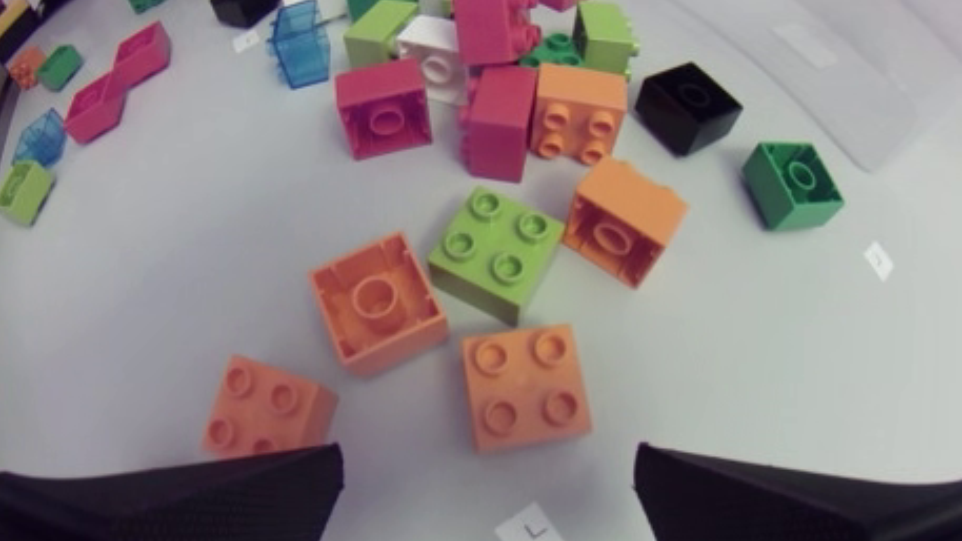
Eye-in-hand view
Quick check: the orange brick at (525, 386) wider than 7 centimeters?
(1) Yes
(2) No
2
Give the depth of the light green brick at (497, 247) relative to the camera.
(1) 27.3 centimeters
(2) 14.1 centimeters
2
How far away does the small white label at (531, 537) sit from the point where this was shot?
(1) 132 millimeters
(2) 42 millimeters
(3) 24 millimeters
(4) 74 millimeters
1
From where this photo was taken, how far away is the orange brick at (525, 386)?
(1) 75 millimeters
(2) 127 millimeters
2
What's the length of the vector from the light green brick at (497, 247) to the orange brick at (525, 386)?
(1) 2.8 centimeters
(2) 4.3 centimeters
2
